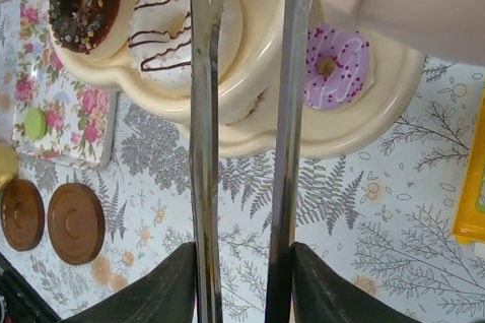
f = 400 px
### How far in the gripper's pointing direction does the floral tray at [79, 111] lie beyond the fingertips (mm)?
Roughly 338 mm

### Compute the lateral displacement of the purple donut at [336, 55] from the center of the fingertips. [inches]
2.6 in to the right

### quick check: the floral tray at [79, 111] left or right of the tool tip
Left

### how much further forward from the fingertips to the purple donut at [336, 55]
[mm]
Roughly 192 mm

